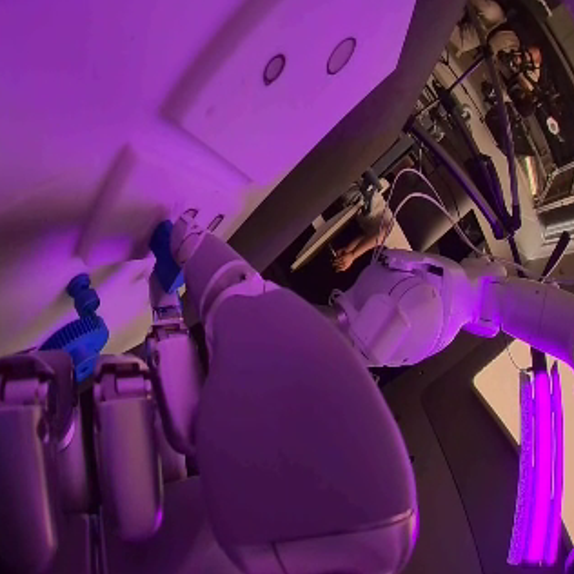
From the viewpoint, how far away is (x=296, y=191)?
1.004 ft

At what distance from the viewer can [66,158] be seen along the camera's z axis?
53 mm

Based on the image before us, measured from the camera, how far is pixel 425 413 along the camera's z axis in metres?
2.45

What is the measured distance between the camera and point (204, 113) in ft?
0.27

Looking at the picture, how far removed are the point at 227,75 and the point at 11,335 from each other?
5.46 inches

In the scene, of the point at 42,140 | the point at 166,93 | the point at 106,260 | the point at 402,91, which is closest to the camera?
the point at 42,140

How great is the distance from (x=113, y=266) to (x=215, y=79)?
0.323 ft

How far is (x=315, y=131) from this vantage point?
0.18 metres

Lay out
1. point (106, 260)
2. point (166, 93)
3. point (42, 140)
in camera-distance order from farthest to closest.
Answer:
point (106, 260) → point (166, 93) → point (42, 140)

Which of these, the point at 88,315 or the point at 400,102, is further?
the point at 400,102

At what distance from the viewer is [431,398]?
2.52 m

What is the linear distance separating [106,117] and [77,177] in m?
0.02

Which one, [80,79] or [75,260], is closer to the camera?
[80,79]

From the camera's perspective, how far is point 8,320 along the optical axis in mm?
61

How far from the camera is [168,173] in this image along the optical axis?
0.10 meters

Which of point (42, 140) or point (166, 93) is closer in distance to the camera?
point (42, 140)

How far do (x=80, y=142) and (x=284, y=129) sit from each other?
0.11m

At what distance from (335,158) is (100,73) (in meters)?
0.30

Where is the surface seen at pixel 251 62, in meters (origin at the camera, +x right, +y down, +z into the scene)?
(-0.009, -0.069, 0.081)

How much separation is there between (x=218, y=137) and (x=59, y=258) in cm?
8.4

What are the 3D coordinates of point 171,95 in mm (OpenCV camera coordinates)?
(-37, -57, 73)

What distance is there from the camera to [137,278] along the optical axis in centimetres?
15.1

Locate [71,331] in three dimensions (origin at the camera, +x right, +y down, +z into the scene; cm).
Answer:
(-13.0, 1.8, 11.0)
